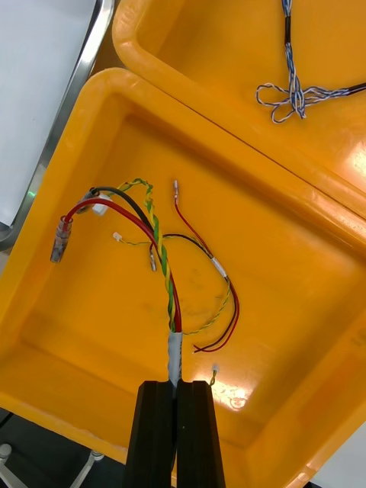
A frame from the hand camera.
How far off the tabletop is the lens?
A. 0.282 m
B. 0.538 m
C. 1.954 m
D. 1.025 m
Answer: A. 0.282 m
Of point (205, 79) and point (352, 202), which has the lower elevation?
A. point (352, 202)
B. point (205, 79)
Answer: B. point (205, 79)
